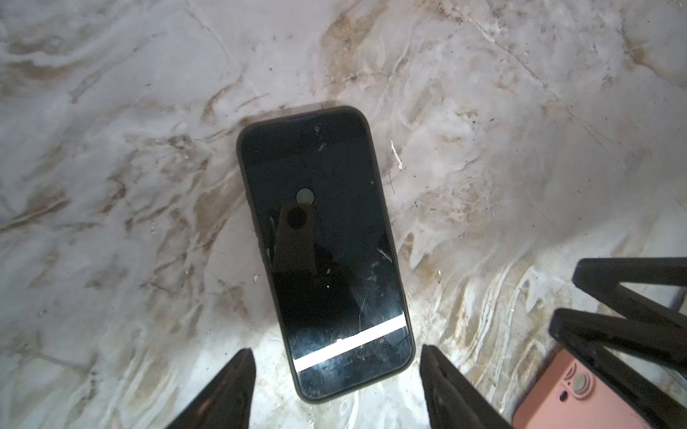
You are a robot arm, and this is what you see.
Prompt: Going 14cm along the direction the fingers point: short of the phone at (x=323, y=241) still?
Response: No.

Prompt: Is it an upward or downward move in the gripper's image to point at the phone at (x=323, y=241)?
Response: Nudge it up.

